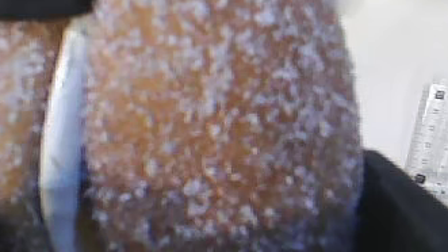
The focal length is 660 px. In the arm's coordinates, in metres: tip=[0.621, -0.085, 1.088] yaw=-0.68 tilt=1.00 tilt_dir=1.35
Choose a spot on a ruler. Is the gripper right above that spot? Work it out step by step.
Ruler: pixel (445, 114)
Where the gripper would land: (169, 170)
Error right in the image ≈ -0.009 m, ignoring height (the point only appears right of the landing spot because of the viewpoint)
Error up in the image ≈ 0.092 m
Image right, in the arm's axes = (cos(yaw), sin(yaw)) = (cos(-0.68), sin(-0.68)) = (0.778, -0.629)
Image up, in the arm's axes = (-sin(yaw), cos(yaw)) = (0.629, 0.778)
Move = error right × image right + error up × image up = -0.009 × (0.778, -0.629) + 0.092 × (0.629, 0.778) = (0.051, 0.077) m
Goal = tip + move = (0.621, -0.085) + (0.051, 0.077) = (0.672, -0.008) m
Length of the move = √(0.051² + 0.077²) = 0.092 m
Lined up (within 0.02 m)? 0.092 ≥ 0.02, so no
